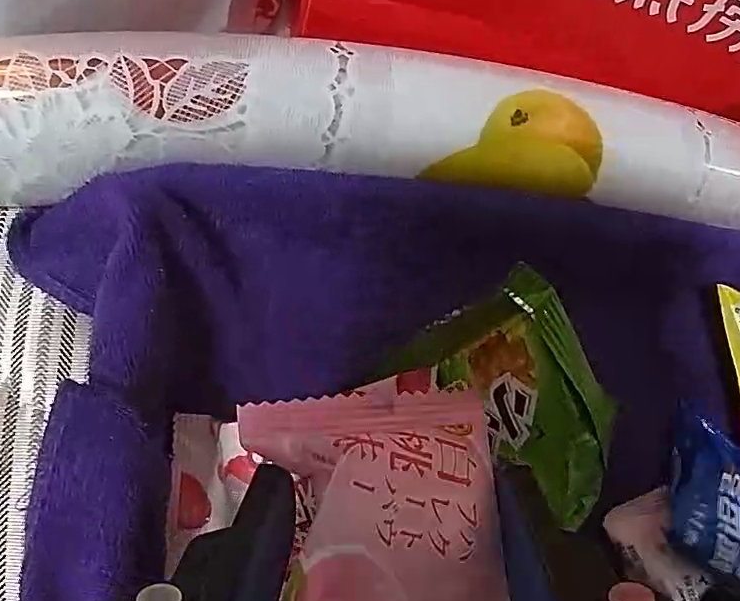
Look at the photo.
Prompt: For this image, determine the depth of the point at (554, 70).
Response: 211mm

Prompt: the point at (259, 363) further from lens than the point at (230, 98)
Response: yes

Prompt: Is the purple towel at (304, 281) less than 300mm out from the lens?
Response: yes

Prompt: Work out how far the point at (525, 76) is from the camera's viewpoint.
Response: 165mm

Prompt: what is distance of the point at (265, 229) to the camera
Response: 166mm

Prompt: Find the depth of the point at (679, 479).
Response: 170mm

